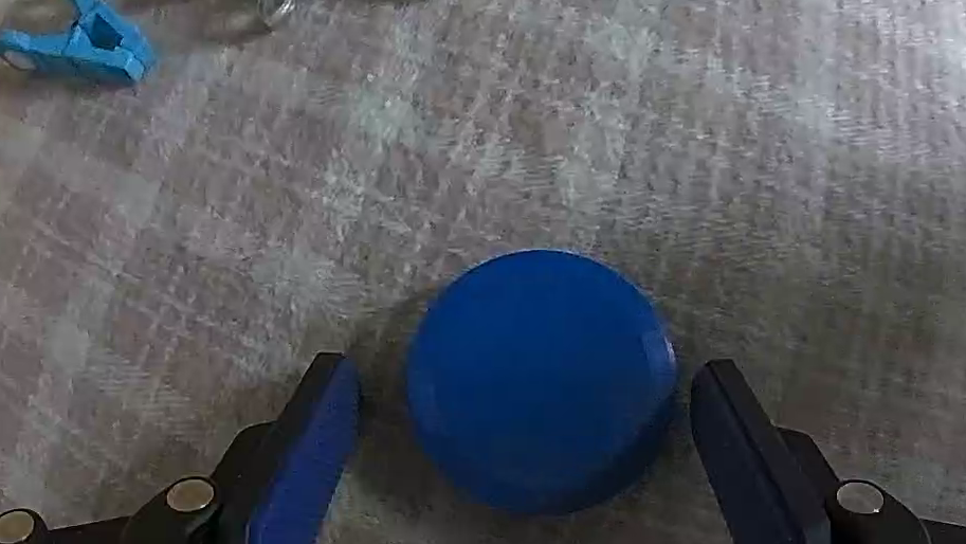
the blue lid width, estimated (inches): 1.9
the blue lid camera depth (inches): 4.4
